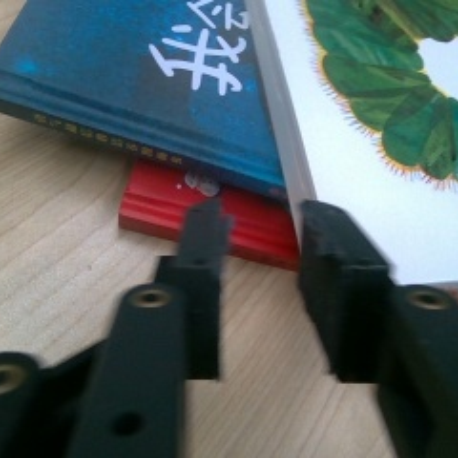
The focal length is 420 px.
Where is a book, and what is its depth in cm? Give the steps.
Position in the image: (126, 73)
Edge pixels: (11, 26), (262, 100)
Apparent size = √((262 - 11)² + (100 - 26)²) = 262 px
Real size ≈ 8.6 cm
Distance from the camera = focal length × real size / apparent size = 420 × 8.6 / 262 = 13.8 cm
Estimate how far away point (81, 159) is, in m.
0.153
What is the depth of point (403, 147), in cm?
13.7
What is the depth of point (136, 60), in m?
0.140
